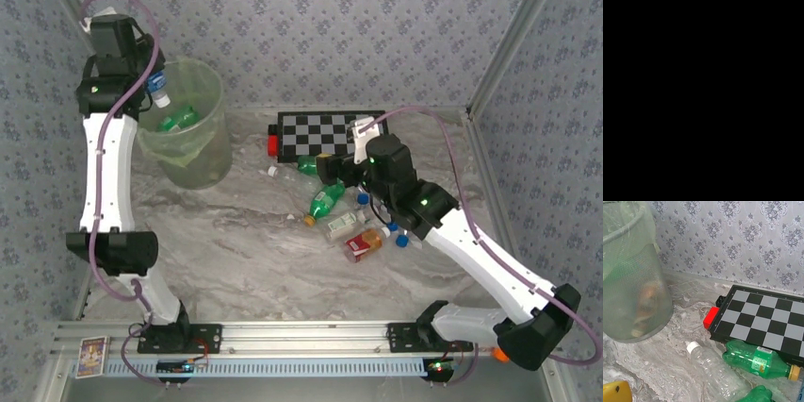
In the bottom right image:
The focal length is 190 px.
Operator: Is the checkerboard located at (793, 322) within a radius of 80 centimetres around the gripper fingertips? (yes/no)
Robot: Yes
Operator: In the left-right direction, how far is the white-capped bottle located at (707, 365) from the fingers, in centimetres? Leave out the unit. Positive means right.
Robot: -2.9
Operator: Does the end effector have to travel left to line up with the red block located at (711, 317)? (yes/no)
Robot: Yes
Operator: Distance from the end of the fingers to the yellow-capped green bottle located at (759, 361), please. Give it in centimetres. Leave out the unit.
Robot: 30.1
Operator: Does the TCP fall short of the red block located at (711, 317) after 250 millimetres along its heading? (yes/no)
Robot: Yes
